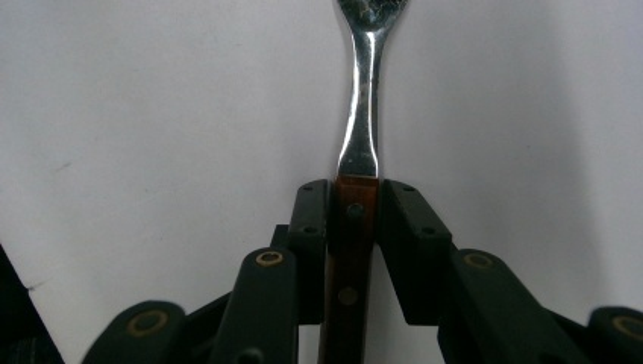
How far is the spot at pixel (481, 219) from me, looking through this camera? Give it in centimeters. 11 cm.
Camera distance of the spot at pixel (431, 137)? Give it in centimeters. Estimated at 10 cm.
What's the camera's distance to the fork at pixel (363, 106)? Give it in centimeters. The camera is 9 cm from the fork at pixel (363, 106).
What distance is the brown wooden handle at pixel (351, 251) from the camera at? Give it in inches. The camera is 3 in from the brown wooden handle at pixel (351, 251).
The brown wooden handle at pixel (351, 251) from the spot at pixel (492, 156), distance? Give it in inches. approx 2 in
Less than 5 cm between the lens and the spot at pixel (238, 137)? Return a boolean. false
